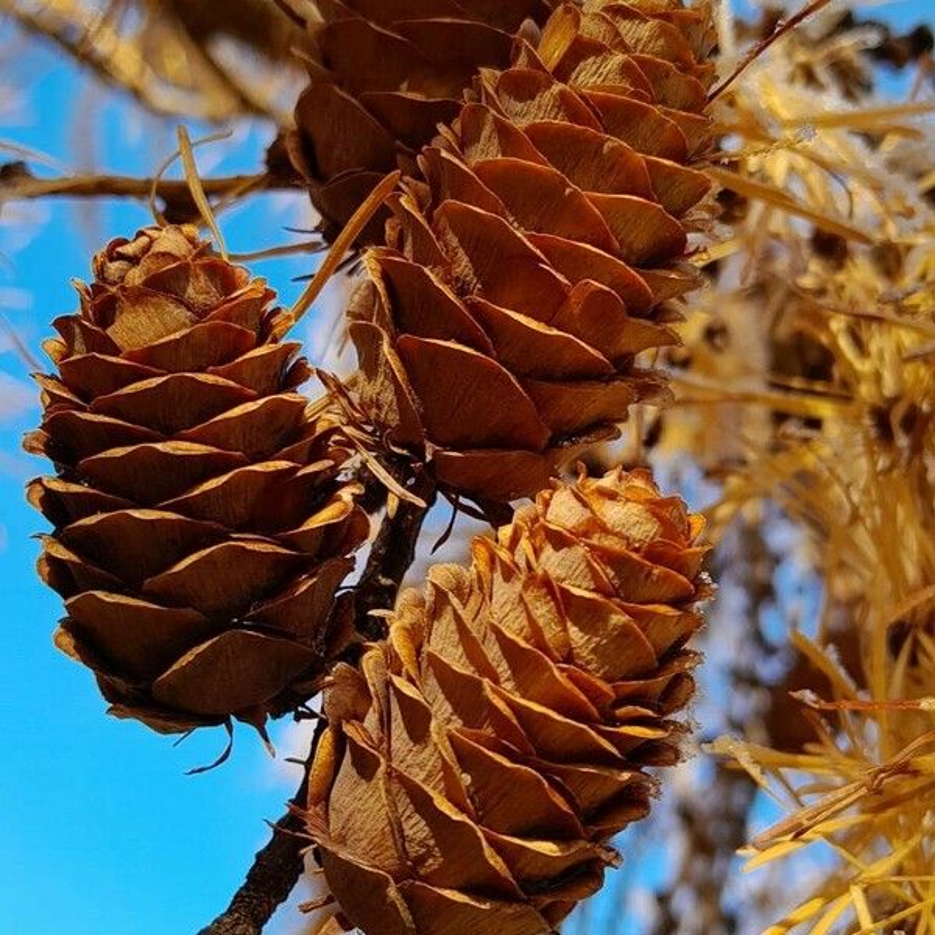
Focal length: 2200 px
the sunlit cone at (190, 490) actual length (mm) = 32
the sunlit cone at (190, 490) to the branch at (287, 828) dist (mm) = 23
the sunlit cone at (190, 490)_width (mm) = 20
